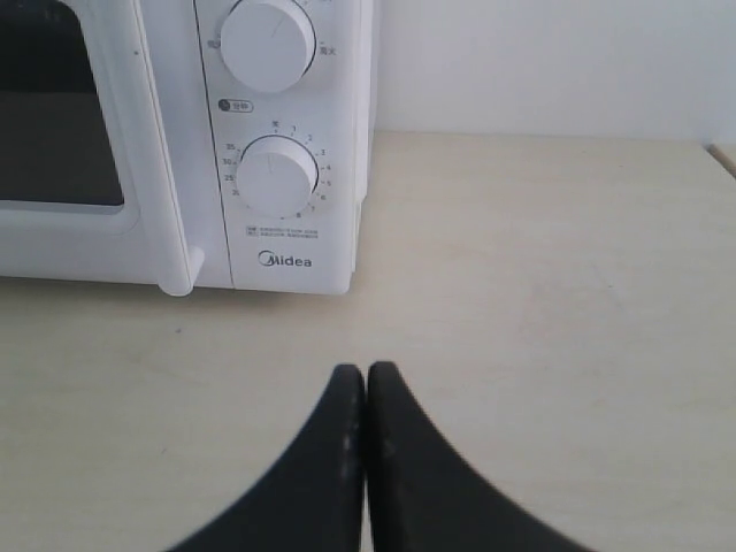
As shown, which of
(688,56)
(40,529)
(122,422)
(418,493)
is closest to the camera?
(418,493)

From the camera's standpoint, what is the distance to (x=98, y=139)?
347 mm

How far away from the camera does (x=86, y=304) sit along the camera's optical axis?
41.0 centimetres

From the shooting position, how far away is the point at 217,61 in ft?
1.00

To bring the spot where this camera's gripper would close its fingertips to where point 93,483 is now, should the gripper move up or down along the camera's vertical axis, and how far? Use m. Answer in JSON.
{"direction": "down", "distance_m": 0.087}

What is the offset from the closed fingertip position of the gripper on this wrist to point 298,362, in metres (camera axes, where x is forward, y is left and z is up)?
(0.248, 0.043, -0.041)

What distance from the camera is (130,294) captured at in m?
0.42

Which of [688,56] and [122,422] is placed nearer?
[122,422]

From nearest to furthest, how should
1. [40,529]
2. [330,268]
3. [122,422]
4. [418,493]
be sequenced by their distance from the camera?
[418,493] → [40,529] → [122,422] → [330,268]

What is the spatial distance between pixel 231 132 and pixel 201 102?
2.3 cm

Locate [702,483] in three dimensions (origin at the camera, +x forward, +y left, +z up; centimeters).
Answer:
(30.4, -17.9, -12.4)

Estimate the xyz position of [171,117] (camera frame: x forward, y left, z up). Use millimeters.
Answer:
(326, 111, 76)

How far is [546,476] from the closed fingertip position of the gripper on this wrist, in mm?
227

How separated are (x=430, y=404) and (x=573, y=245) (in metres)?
0.23

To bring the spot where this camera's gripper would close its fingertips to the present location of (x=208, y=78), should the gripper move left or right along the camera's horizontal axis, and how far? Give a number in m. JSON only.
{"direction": "left", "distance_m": 0.085}

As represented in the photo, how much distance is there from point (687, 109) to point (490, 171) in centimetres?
24.8

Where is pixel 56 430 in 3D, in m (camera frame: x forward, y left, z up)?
(0.320, 0.173, -0.100)

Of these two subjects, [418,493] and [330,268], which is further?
[330,268]

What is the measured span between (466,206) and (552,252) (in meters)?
0.10

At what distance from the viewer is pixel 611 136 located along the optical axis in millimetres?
679

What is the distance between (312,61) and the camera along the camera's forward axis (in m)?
0.30

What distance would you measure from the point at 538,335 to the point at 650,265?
14.4 cm

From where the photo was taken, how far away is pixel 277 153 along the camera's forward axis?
1.057 feet

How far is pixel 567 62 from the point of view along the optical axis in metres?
0.63

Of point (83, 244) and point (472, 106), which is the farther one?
point (472, 106)

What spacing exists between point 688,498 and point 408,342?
0.18m

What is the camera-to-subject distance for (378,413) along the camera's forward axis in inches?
3.71
